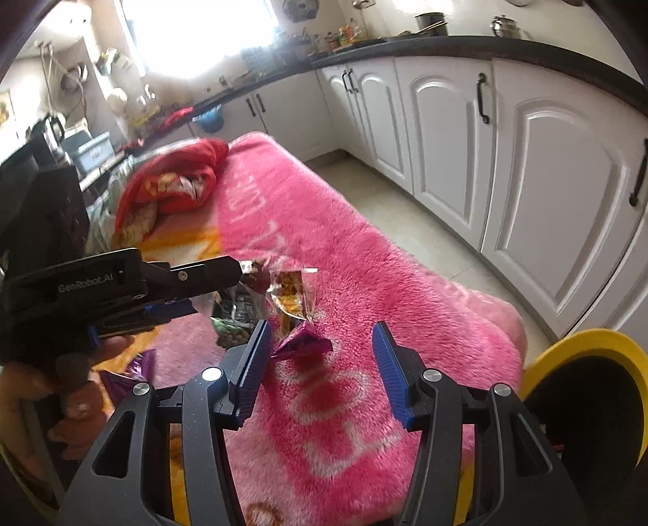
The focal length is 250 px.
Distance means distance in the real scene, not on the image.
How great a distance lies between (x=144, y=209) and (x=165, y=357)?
33.0cm

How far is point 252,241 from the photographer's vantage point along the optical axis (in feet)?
0.844

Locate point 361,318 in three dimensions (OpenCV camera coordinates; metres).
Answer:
(0.026, 0.035, 0.163)

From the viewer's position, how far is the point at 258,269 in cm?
21.4

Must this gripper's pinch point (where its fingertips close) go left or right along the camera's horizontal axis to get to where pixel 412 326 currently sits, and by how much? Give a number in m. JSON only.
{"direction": "right", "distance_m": 0.056}

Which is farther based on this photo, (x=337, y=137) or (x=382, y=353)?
(x=337, y=137)

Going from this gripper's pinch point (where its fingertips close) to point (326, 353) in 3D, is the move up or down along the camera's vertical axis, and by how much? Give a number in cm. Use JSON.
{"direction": "down", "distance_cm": 2.0}

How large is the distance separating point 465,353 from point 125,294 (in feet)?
0.582

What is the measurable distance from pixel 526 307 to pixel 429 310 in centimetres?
66.5

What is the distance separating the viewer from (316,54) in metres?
1.300

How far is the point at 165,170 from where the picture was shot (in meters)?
0.341

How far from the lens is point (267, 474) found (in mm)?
103

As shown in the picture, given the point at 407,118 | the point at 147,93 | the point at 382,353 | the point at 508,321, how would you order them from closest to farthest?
the point at 382,353
the point at 508,321
the point at 407,118
the point at 147,93

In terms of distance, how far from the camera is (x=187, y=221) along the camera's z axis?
34.8 cm

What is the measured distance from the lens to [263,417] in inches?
5.14

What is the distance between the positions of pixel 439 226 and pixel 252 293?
955mm

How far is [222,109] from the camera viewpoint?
116.8 centimetres

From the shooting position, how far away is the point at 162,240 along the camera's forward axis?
1.104ft

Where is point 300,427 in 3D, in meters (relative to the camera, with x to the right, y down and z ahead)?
(-0.012, 0.094, 0.122)

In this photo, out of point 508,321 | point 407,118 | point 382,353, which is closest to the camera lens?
point 382,353

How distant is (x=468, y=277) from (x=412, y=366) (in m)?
0.812

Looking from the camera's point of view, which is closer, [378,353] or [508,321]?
[378,353]

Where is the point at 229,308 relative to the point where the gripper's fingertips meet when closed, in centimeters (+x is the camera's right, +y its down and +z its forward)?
(-6.1, -0.9, 2.2)

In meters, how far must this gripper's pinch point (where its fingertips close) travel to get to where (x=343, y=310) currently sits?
0.044

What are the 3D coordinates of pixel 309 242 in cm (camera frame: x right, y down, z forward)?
(-1.2, -2.1, 22.9)

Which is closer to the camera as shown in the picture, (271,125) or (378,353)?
(378,353)

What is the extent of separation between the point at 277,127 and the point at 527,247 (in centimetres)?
144.0
